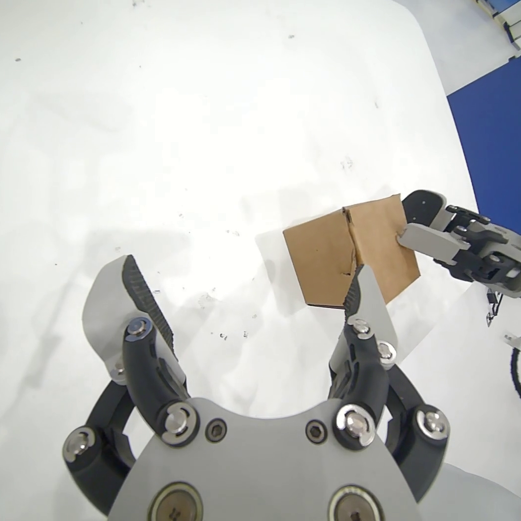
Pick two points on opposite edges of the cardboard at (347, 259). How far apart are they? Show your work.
True size ≈ 9.9 cm
Edge pixels: (295, 272), (400, 246)
Size in pixels = sqrt((400 - 295)^2 + (272 - 246)^2) = 108 px
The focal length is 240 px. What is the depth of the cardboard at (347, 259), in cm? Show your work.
Distance = focal length * true size / size in pixels = 240 * 9.9 / 108 = 22.0 cm
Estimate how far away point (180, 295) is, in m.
0.187
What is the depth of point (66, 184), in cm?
15.4
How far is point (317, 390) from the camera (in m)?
0.248
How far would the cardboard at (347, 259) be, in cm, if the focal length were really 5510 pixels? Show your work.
Distance = focal length * true size / size in pixels = 5510 * 9.9 / 108 = 505.1 cm
